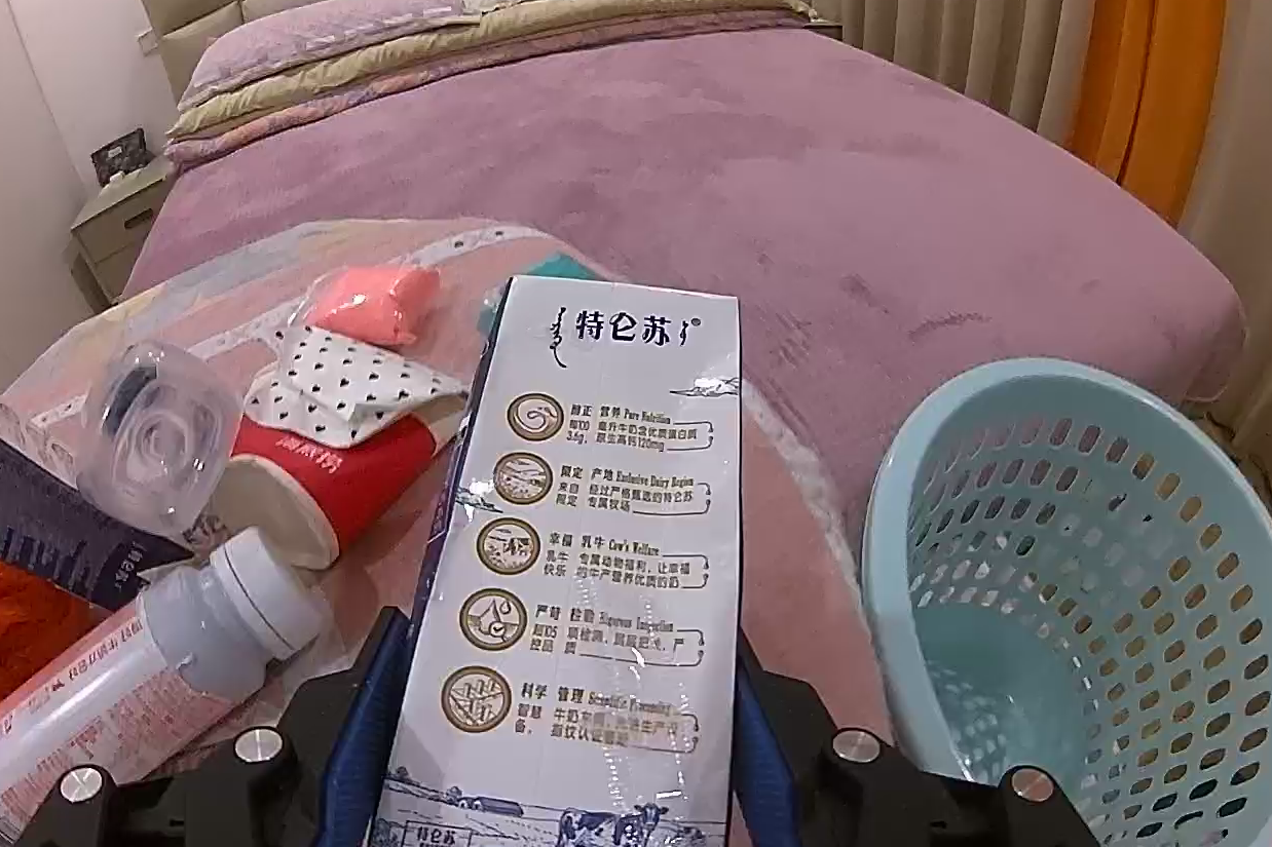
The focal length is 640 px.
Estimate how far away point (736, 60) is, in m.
1.126
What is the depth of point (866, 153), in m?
0.770
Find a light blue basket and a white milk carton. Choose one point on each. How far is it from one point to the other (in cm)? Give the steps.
Light blue basket: at (1097, 616), depth ≈ 28.9 cm
White milk carton: at (594, 606), depth ≈ 9.9 cm
Difference in the image plane ≈ 34.5 cm
Depth difference = 28.9 − 9.9 = 19.0 cm
Distance = √(difference in the image plane² + depth difference²) = √(34.5² + 19.0²) = 39.4 cm
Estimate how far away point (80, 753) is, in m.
0.126
